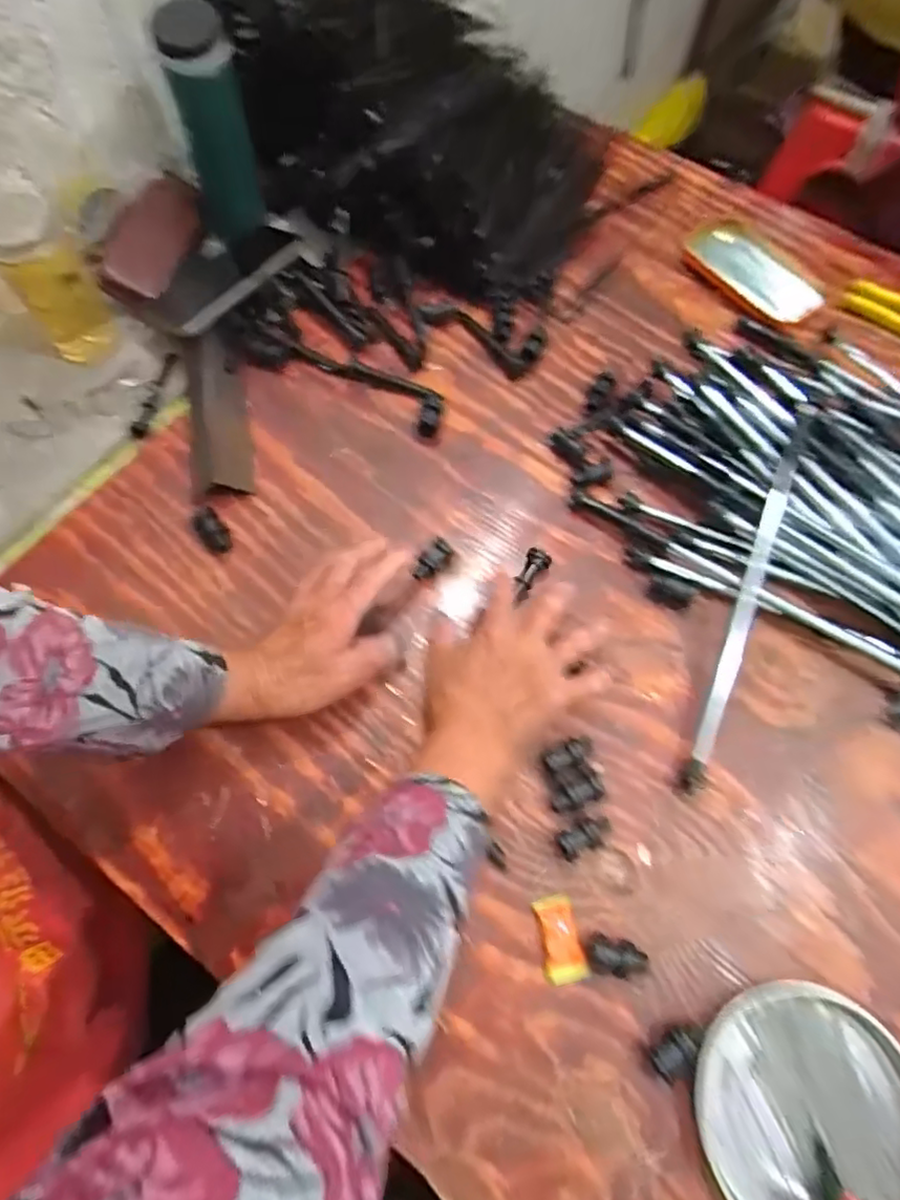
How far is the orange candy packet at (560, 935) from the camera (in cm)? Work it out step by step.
Edge pixels: (544, 897), (570, 984)
Physical size parallel to the image plane: about 6.1 cm
Size in pixels = sqrt((570 - 544)^2 + (984 - 897)^2) = 91 px
Focal length: about 630 px
Distance from the camera = focal length * physical size / size in pixels = 630 * 6.1 / 91 = 42.2 cm
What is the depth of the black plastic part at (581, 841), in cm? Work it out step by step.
Edge pixels: (555, 849), (609, 822)
Physical size parallel to the image plane: about 4.2 cm
Size in pixels = sqrt((609 - 555)^2 + (849 - 822)^2) = 60 px
Distance from the camera = focal length * physical size / size in pixels = 630 * 4.2 / 60 = 44.1 cm
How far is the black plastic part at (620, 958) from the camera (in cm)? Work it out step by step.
Edge pixels: (583, 949), (649, 966)
Physical size parallel to the image plane: about 4.4 cm
Size in pixels = sqrt((649 - 583)^2 + (966 - 949)^2) = 68 px
Distance from the camera = focal length * physical size / size in pixels = 630 * 4.4 / 68 = 40.8 cm
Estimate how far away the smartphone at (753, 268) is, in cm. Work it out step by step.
Edge pixels: (696, 230), (807, 319)
Physical size parallel to the image plane: about 14.3 cm
Size in pixels = sqrt((807 - 696)^2 + (319 - 230)^2) = 142 px
Distance from the camera = focal length * physical size / size in pixels = 630 * 14.3 / 142 = 63.4 cm
